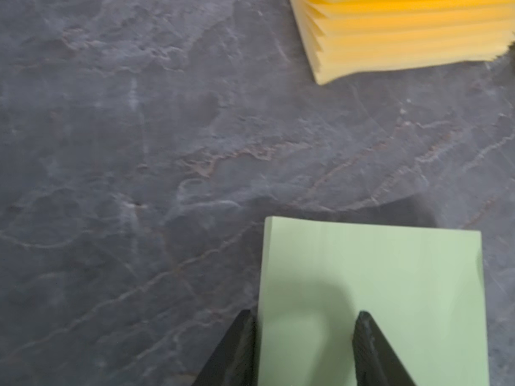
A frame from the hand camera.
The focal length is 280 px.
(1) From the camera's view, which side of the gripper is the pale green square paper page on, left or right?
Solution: right
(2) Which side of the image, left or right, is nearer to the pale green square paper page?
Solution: right
